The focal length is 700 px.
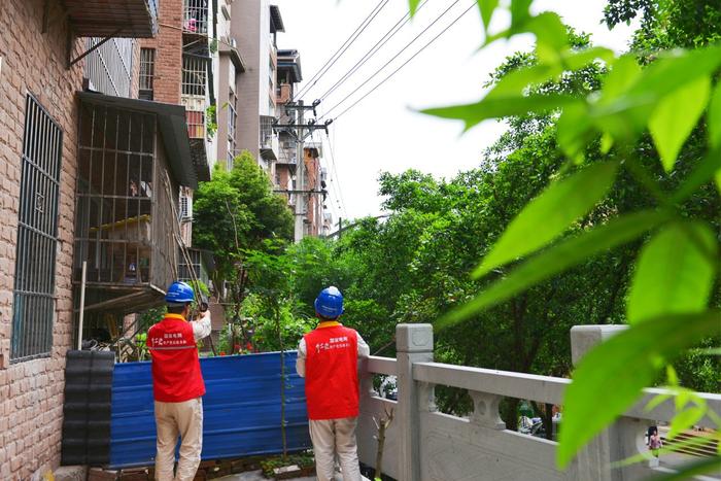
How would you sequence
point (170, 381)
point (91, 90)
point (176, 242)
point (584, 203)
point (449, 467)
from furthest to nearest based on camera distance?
1. point (176, 242)
2. point (91, 90)
3. point (170, 381)
4. point (449, 467)
5. point (584, 203)

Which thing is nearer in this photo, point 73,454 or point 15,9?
point 15,9

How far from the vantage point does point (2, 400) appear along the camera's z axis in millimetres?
5340

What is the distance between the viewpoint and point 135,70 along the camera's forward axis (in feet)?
40.0

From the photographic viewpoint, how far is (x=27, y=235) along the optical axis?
6.04 meters

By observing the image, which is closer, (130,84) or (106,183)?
(106,183)

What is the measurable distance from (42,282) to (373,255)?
35.7ft

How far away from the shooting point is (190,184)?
1298cm

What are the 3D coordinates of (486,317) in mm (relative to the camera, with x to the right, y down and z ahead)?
(2166, 1326, 12078)

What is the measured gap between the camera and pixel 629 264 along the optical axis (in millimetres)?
9453

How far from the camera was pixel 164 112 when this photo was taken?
8188 mm

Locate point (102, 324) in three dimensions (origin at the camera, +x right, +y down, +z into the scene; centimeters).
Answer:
(-368, 120, 1002)

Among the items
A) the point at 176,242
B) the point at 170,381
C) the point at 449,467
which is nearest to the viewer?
the point at 449,467

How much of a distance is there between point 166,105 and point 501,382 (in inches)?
209

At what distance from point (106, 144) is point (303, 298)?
52.6 feet

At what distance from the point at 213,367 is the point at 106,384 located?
1066mm

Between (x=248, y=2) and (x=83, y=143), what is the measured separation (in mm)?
37641

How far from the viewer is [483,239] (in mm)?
11531

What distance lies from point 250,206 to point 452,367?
1110 inches

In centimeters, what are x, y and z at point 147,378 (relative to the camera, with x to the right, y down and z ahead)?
(-217, 141, 718)

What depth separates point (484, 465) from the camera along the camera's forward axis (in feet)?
15.6

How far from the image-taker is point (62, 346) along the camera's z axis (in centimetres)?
709

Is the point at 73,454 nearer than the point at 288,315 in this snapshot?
Yes
